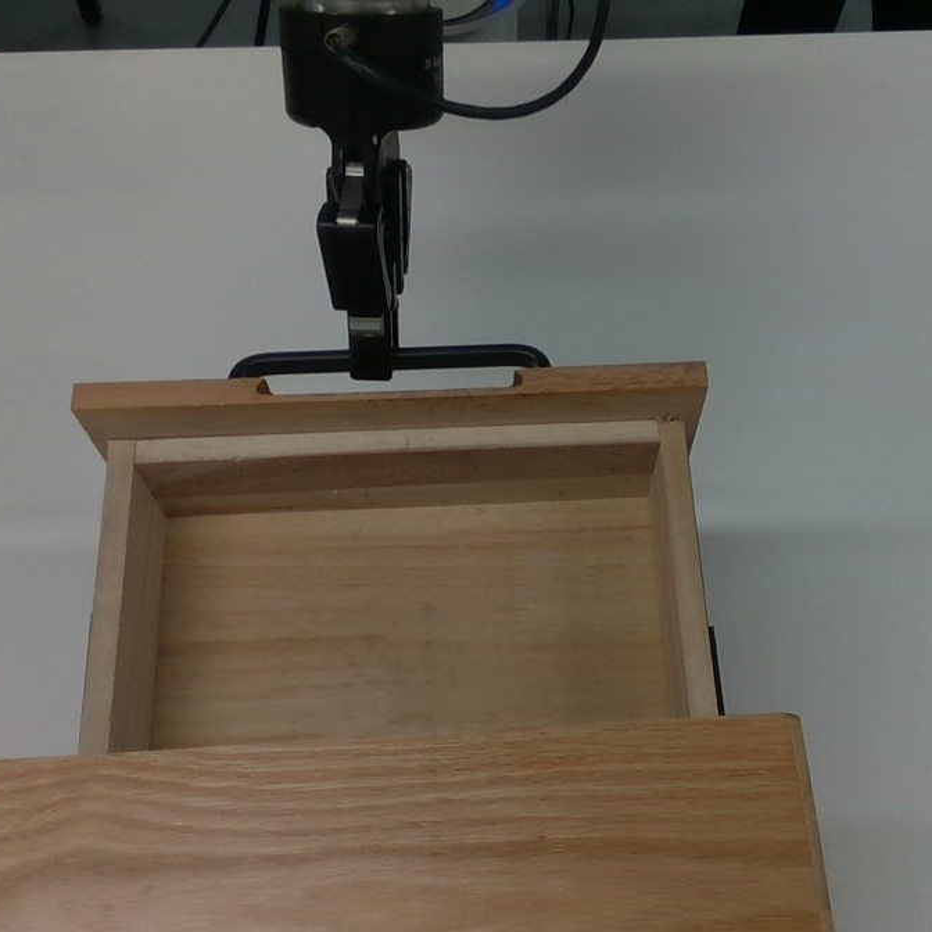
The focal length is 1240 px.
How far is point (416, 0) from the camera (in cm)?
55.5
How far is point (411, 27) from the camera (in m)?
0.548
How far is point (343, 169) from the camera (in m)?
0.566
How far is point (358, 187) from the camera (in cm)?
56.1
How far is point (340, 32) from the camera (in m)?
0.543
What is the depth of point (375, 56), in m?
0.546
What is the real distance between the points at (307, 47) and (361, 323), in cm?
13.1
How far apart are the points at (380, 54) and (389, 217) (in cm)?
7.7
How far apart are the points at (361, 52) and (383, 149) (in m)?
0.047
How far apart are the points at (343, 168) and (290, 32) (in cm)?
6.3
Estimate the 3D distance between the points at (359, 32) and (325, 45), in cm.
1.6
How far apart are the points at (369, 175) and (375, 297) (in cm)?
5.7
